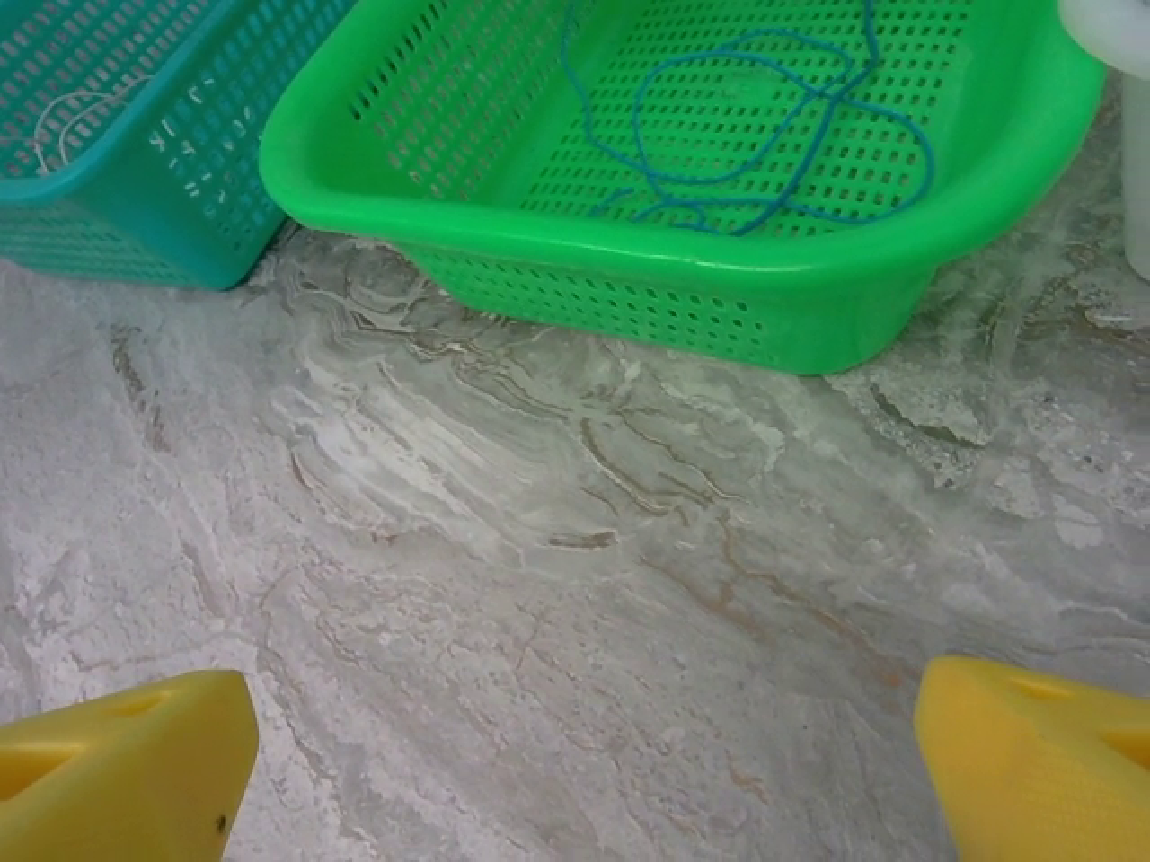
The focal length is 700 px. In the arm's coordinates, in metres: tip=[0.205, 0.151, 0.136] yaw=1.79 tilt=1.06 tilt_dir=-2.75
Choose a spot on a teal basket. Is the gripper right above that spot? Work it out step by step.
Teal basket: at (162, 198)
Spot straight below the gripper: (722, 797)
Gap right in the picture ~ -0.211 m
Gap up in the picture ~ 0.247 m
Picture right, in the arm's axes = (cos(yaw), sin(yaw)) = (cos(1.79), sin(1.79)) = (-0.217, 0.976)
Picture up, in the arm's axes = (-sin(yaw), cos(yaw)) = (-0.976, -0.217)
Move = gap right * picture right + gap up * picture up = -0.211 * (-0.217, 0.976) + 0.247 * (-0.976, -0.217) = (-0.195, -0.260) m
Goal = tip + move = (0.205, 0.151) + (-0.195, -0.260) = (0.010, -0.109) m
Distance to move = sqrt((-0.195)**2 + (-0.260)**2) = 0.325 m
Lined up (within 0.02 m)? 0.325 >= 0.02, so no
